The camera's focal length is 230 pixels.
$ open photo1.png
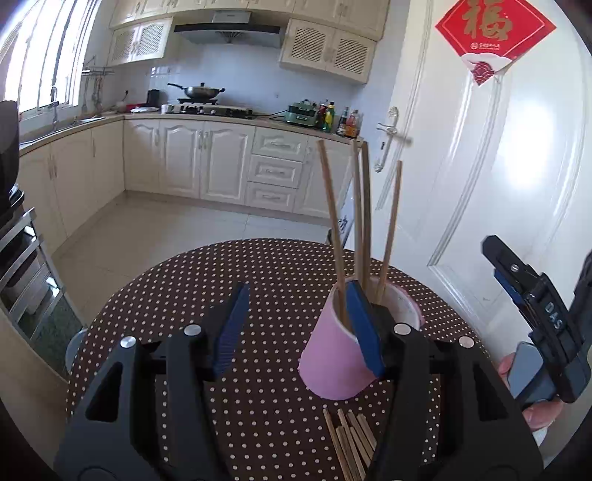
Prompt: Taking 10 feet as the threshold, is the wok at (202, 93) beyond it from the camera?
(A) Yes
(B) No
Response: B

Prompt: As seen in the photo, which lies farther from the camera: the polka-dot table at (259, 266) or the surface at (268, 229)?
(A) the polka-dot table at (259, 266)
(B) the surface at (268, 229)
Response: B

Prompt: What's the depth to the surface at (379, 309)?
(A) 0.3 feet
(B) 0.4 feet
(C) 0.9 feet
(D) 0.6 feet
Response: A

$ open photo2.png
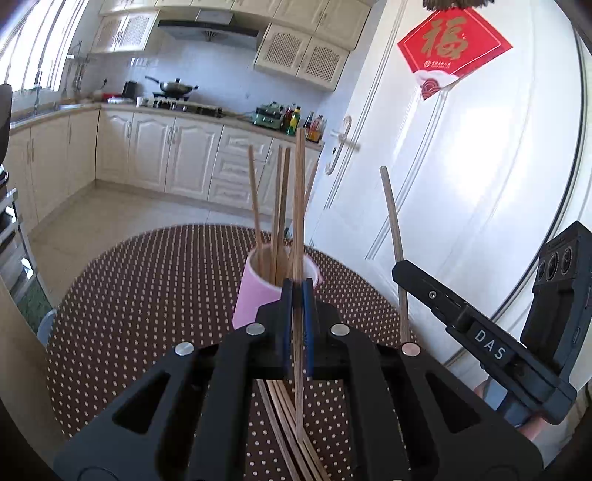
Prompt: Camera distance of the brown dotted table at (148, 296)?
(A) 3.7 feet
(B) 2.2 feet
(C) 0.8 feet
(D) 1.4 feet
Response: C

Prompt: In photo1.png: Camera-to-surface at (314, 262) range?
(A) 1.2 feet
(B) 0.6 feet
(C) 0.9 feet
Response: A

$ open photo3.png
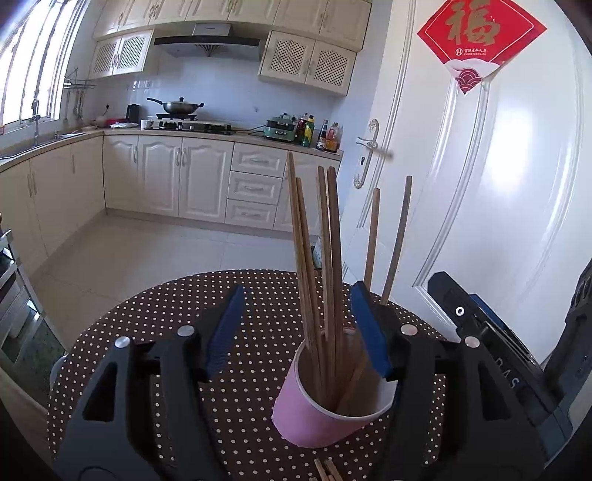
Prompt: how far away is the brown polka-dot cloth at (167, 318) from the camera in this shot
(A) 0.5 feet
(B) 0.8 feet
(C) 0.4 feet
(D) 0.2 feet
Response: B

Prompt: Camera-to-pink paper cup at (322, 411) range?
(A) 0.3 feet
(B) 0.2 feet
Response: A

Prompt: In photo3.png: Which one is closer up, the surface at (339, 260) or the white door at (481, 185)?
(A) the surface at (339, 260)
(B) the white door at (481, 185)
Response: A

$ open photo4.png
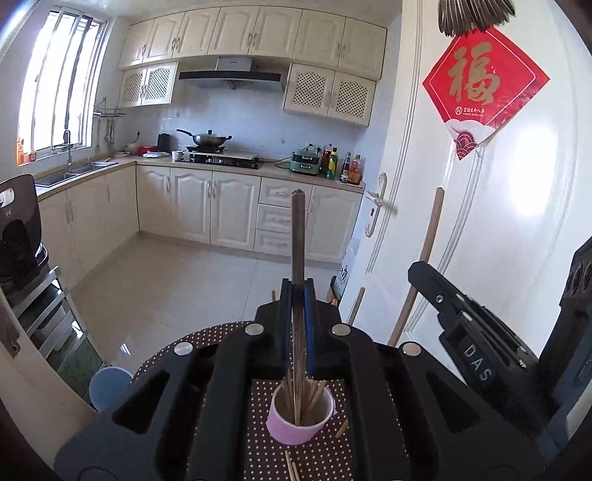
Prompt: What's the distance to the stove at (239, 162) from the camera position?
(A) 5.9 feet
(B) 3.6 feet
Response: A

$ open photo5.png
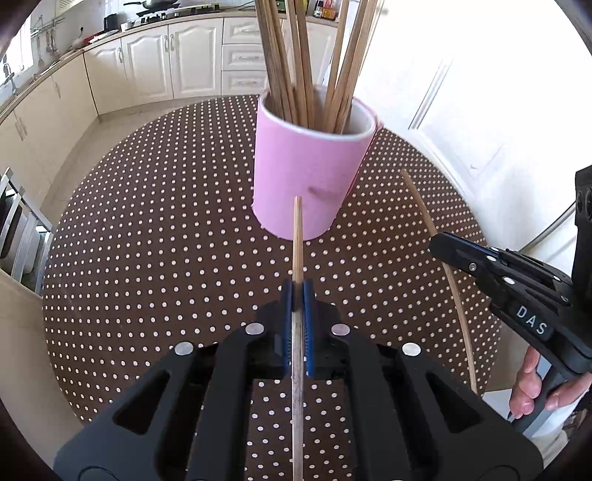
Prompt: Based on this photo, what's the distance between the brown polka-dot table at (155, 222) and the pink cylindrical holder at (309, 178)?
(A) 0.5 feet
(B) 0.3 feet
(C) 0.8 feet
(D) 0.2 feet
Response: A

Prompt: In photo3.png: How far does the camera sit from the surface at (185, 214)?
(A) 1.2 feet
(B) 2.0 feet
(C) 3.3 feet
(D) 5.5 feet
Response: D

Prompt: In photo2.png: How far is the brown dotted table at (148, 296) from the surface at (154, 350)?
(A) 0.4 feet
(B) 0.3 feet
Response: B

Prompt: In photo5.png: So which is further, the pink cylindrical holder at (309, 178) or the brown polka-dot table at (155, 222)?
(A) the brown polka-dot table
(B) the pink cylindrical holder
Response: A

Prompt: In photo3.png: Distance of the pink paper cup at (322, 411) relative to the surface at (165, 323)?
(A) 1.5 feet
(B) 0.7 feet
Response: B

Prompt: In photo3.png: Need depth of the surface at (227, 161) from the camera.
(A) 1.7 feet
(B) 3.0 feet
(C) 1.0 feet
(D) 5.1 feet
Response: D

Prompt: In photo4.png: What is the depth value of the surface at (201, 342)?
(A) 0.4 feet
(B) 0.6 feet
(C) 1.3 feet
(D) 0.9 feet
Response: C

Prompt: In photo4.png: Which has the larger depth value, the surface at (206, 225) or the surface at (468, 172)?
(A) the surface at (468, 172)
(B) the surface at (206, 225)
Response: B

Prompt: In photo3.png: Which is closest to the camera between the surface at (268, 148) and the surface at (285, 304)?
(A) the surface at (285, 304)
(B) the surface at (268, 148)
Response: A

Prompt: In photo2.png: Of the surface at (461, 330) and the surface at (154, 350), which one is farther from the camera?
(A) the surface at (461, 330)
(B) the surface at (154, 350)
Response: B

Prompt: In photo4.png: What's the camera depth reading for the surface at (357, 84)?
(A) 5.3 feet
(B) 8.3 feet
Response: A

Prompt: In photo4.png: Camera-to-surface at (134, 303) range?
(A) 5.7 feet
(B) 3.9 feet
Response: B

